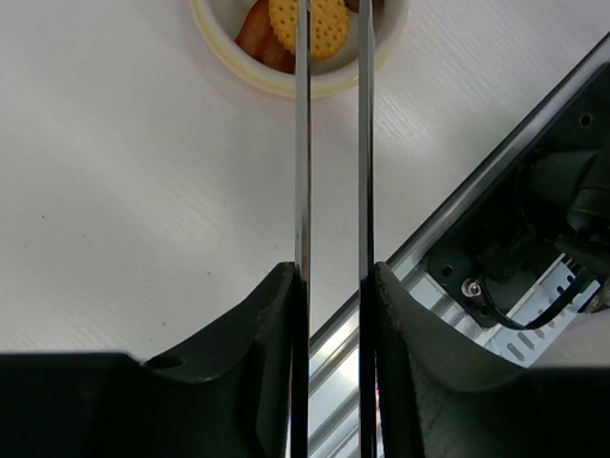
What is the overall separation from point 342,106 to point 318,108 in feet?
0.051

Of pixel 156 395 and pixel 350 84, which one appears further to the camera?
pixel 350 84

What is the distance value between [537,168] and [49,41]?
29.8 centimetres

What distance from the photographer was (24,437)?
0.032 m

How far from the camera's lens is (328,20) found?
0.253m

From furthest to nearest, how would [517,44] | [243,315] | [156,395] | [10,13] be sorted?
[517,44] → [10,13] → [243,315] → [156,395]

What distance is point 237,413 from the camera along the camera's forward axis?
0.062 meters

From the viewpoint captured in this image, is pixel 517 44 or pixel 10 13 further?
pixel 517 44

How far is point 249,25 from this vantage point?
9.80 inches

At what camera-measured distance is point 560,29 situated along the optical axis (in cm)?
30.2

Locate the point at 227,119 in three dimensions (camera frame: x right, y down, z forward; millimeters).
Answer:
(-47, -66, 283)

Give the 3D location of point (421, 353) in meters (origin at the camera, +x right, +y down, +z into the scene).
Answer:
(0.020, 0.021, 0.079)

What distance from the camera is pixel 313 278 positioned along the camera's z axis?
305mm

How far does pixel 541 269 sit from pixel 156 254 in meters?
0.255

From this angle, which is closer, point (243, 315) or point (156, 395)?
point (156, 395)

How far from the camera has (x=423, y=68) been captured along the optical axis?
0.964ft

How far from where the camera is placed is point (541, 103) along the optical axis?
1.009ft

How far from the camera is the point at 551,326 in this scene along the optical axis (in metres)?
0.330

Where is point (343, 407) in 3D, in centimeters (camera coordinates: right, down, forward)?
(2.6, 12.0, 31.9)

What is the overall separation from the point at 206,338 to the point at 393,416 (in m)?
0.037

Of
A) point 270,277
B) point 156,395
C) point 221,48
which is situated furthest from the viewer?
point 221,48

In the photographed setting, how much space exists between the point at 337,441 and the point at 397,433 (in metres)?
0.269

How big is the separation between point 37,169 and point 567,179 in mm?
303
